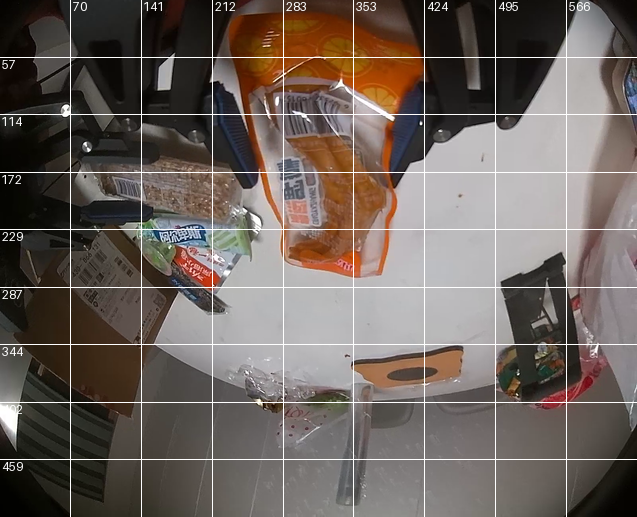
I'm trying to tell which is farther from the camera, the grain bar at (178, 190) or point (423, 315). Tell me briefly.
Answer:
Farther: point (423, 315)
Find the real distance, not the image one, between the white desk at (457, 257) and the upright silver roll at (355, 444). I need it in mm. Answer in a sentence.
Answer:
It's about 456 mm.
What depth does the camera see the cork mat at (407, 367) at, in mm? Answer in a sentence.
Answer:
The depth is 355 mm.
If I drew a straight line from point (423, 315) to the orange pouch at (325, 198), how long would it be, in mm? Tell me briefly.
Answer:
Roughly 193 mm in a straight line.
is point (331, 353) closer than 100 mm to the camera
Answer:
No.
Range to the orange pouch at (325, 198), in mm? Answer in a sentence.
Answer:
The depth is 128 mm.
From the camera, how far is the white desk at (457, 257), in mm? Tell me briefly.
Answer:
Close to 181 mm.
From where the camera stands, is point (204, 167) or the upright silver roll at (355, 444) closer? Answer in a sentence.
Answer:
Point (204, 167) is nearer the lens.
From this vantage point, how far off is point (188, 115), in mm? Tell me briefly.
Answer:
About 62 mm from the camera.
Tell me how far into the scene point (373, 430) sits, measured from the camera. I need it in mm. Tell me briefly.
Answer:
868 mm, roughly.
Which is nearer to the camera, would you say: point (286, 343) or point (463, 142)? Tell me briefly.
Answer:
point (463, 142)
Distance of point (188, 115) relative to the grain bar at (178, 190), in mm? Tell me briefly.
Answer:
roughly 91 mm
